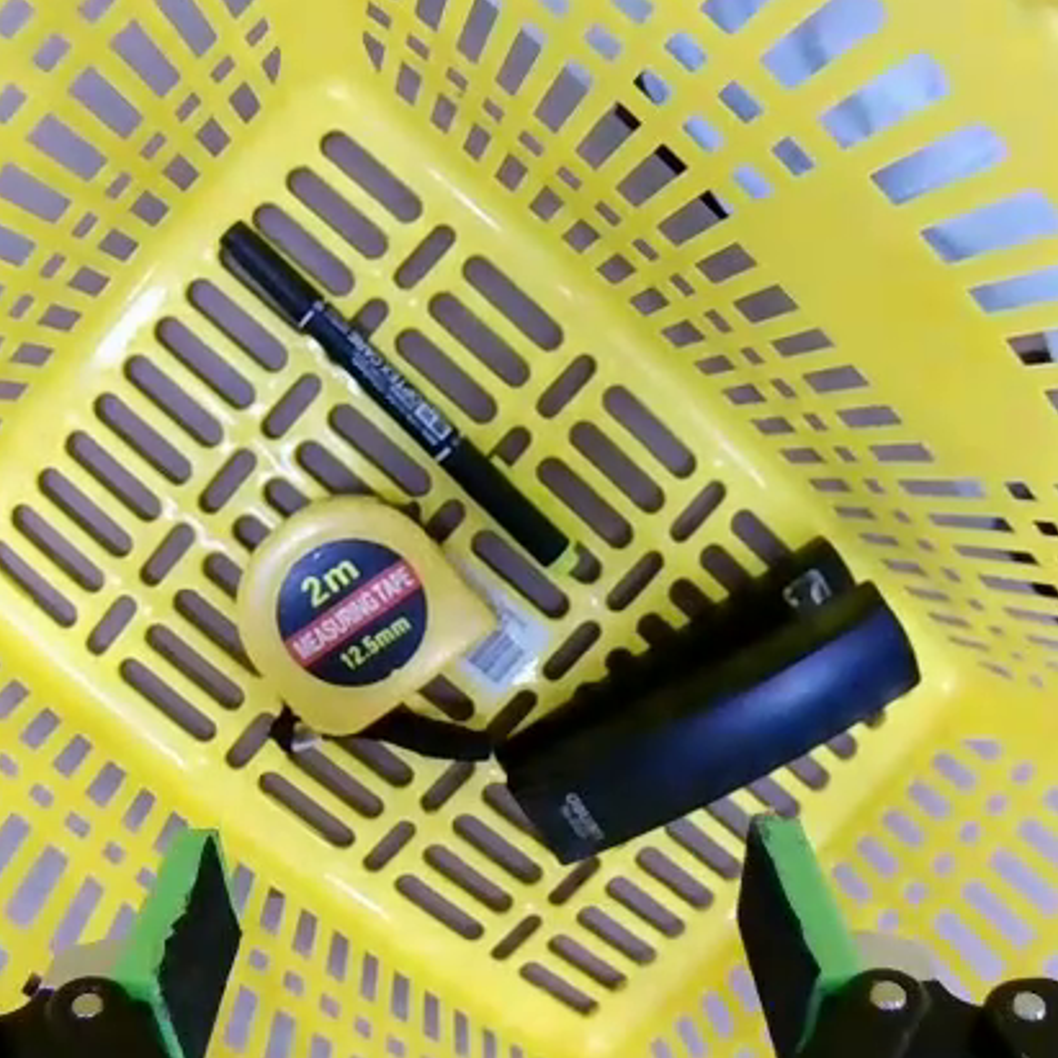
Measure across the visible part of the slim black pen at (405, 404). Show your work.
Real size ~ 12.7 cm
Endpoints: (227, 234), (562, 554)
Size in the image = sqrt((562 - 227)**2 + (554 - 234)**2) = 463 px
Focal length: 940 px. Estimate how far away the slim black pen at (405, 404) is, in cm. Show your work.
Depth = focal length * real size / size in the image = 940 * 12.7 / 463 = 25.8 cm
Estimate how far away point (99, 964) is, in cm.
9.8
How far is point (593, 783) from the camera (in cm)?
23.8
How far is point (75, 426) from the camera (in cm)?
24.7
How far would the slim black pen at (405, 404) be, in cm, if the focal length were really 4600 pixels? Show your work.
Depth = focal length * real size / size in the image = 4600 * 12.7 / 463 = 126.2 cm
